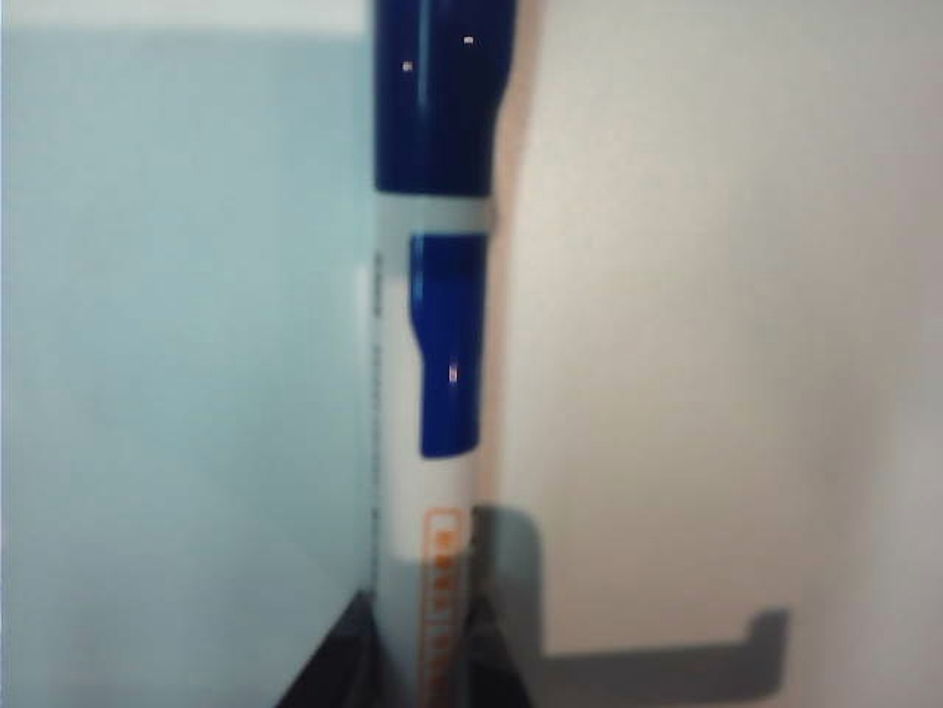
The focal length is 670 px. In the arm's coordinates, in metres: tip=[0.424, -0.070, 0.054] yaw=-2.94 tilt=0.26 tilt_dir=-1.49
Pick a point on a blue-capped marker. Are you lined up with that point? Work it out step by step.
Blue-capped marker: at (444, 50)
Where the gripper would land: (418, 623)
Offset right in the image: about 0.004 m
Offset up in the image: about 0.075 m
Image right, in the arm's axes = (cos(yaw), sin(yaw)) = (cos(-2.94), sin(-2.94)) = (-0.980, -0.200)
Image up, in the arm's axes = (-sin(yaw), cos(yaw)) = (0.200, -0.980)
Move = offset right * image right + offset up * image up = 0.004 * (-0.980, -0.200) + 0.075 * (0.200, -0.980) = (0.011, -0.074) m
New position = tip + move = (0.424, -0.070) + (0.011, -0.074) = (0.435, -0.144) m
Length of the move = sqrt(0.011^2 + (-0.074)^2) = 0.075 m
Lined up (within 0.02 m)? 0.075 >= 0.02, so no
